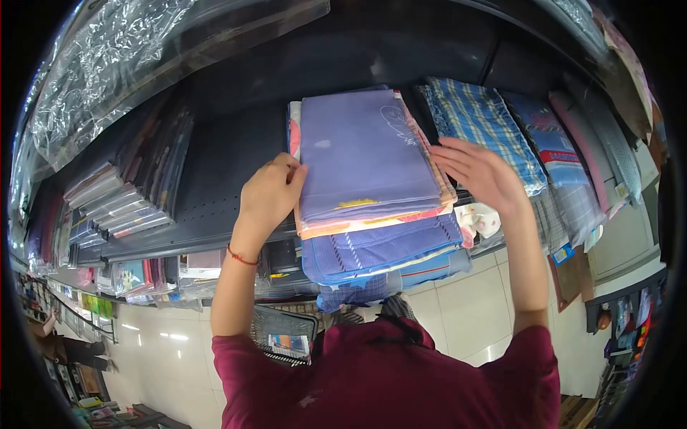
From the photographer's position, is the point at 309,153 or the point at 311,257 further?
the point at 309,153

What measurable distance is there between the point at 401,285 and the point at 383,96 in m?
0.93

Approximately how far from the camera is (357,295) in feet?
2.62

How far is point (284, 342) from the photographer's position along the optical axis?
93.6 cm

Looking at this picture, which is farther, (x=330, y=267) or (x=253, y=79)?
(x=253, y=79)

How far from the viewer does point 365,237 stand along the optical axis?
30.3 centimetres

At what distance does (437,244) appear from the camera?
28.4 cm

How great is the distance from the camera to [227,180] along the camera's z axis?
0.40 m

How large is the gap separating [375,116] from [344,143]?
8.6 centimetres

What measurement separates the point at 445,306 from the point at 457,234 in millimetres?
1301

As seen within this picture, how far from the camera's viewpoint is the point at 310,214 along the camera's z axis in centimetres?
29.9

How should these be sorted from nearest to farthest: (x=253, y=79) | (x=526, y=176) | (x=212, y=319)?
(x=212, y=319) < (x=526, y=176) < (x=253, y=79)

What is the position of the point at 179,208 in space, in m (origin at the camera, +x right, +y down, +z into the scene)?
(-0.339, -0.004, 0.370)

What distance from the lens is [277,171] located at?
0.27 meters

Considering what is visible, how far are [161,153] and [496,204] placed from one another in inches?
23.25

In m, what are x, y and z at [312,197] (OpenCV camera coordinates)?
(-0.041, -0.019, 0.314)

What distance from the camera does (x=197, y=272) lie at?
473 mm

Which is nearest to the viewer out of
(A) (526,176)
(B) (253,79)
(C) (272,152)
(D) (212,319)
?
(D) (212,319)

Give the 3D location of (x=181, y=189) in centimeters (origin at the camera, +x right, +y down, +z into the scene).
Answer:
(-35.6, -4.7, 39.1)

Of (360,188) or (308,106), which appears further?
(308,106)

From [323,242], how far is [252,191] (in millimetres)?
119

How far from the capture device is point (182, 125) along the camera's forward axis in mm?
400

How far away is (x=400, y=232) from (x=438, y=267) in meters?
0.91
